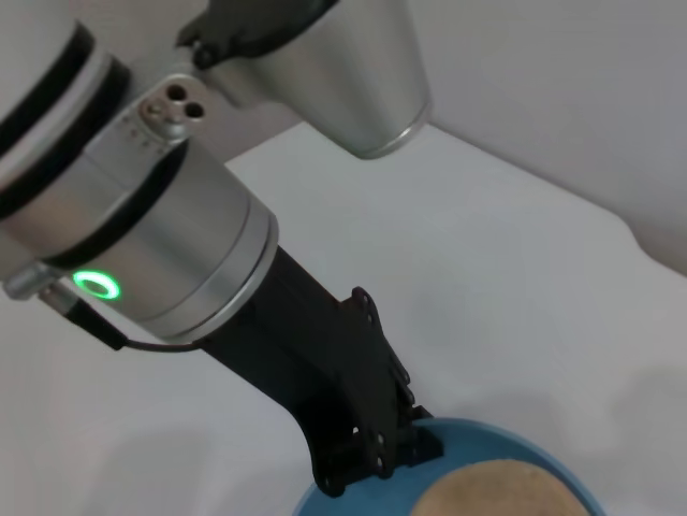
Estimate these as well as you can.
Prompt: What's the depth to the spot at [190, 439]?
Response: Depth: 45.9 cm.

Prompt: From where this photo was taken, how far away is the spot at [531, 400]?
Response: Its depth is about 41.8 cm.

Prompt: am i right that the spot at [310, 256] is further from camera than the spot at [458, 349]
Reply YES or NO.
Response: YES.

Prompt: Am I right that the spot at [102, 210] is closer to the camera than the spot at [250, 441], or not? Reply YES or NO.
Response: YES.

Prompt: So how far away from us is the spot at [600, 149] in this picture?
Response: About 50.4 cm from the camera.

